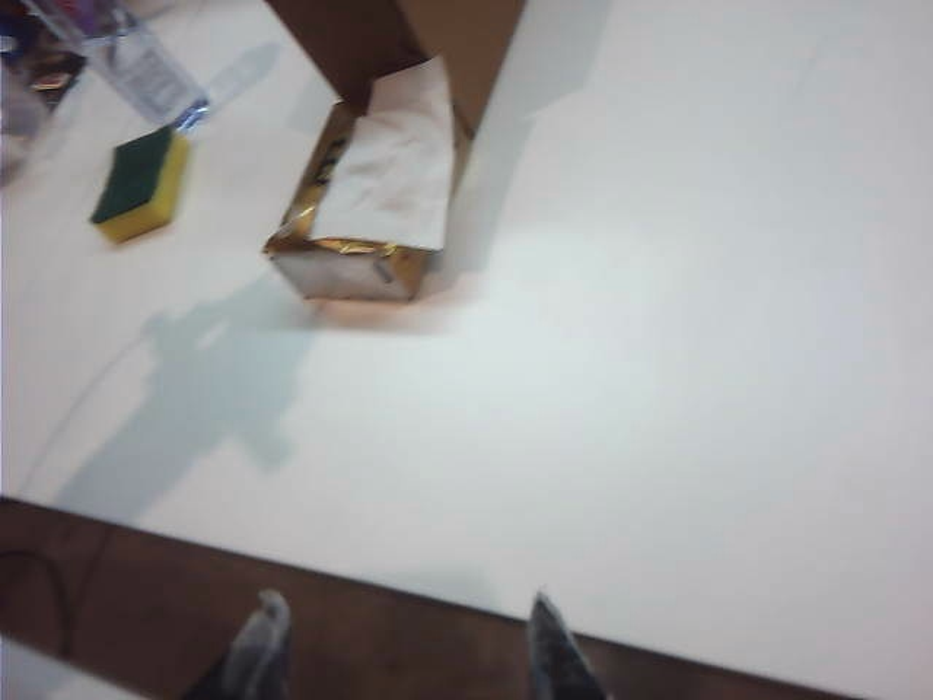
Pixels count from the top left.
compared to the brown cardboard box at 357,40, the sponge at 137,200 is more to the left in this shot.
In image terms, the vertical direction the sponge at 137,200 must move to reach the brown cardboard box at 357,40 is up.
